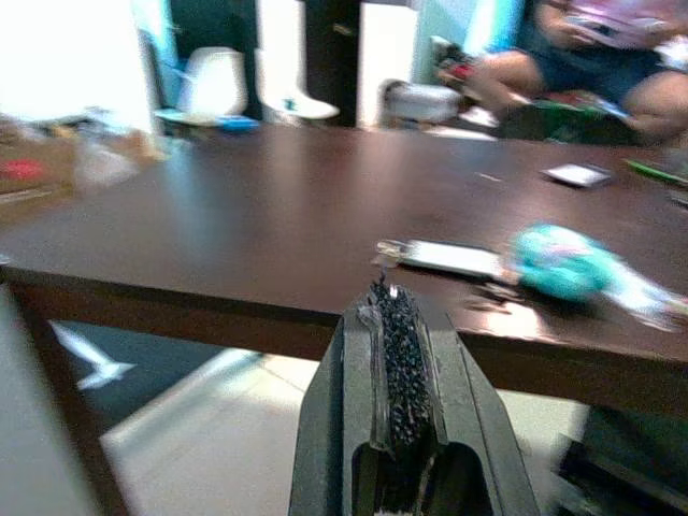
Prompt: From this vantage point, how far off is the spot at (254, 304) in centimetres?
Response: 33.4 cm

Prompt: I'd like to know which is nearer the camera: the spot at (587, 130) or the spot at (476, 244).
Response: The spot at (476, 244)

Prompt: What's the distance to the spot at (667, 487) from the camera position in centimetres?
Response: 79.7 cm

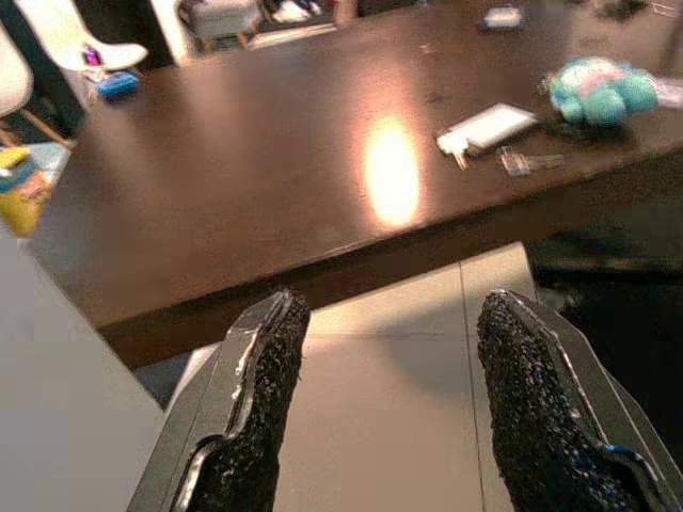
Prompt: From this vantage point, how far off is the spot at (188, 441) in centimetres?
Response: 6.4 cm

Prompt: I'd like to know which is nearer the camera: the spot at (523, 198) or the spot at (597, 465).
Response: The spot at (597, 465)

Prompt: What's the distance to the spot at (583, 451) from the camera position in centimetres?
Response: 6.4 cm

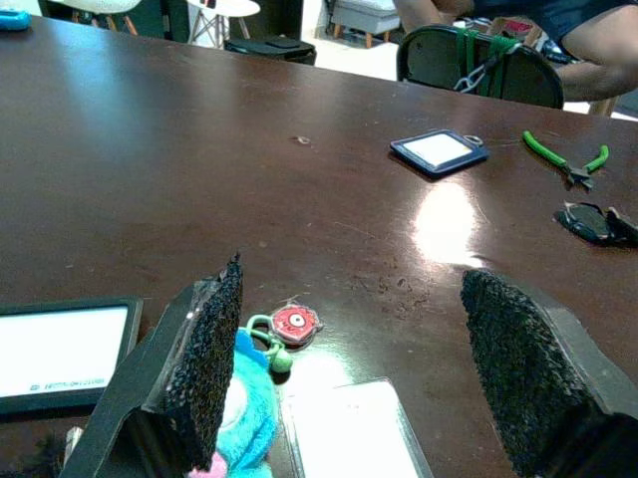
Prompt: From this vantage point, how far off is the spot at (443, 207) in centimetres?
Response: 35.6 cm

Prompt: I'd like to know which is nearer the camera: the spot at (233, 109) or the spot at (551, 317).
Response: The spot at (551, 317)

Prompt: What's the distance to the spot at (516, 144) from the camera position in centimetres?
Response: 48.7 cm

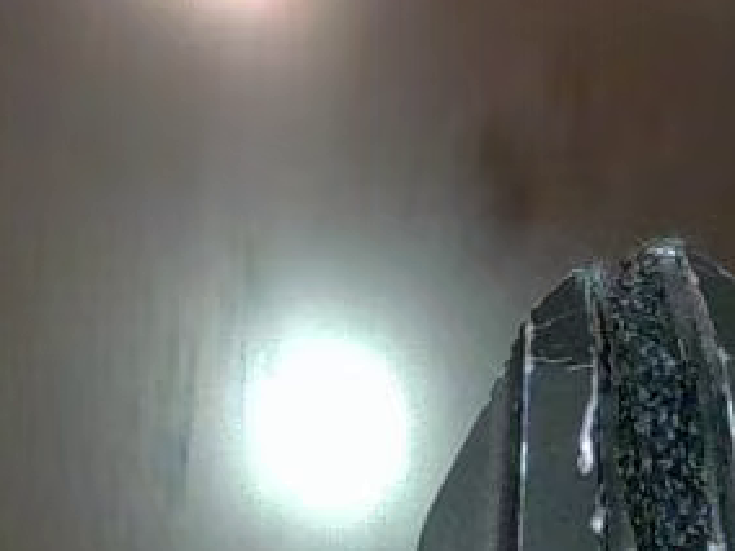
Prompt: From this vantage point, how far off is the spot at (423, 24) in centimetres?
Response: 25.5 cm

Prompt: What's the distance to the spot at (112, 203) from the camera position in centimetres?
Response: 24.0 cm

